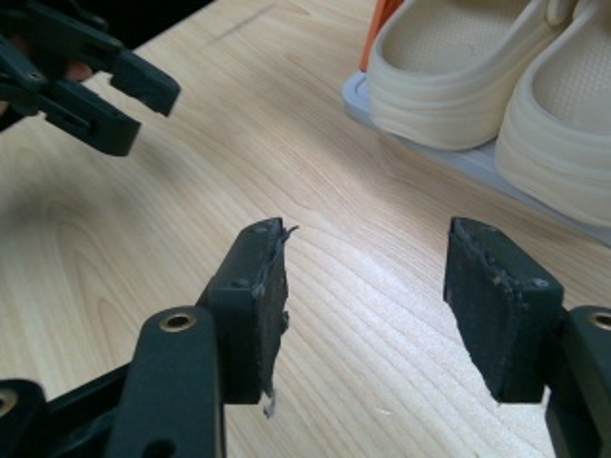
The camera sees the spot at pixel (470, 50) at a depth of 23.7 centimeters.
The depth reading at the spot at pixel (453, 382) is 17.8 centimeters.
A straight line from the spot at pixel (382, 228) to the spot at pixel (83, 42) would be 20.8 centimeters long.
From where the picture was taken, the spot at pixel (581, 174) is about 16.0 centimeters away.
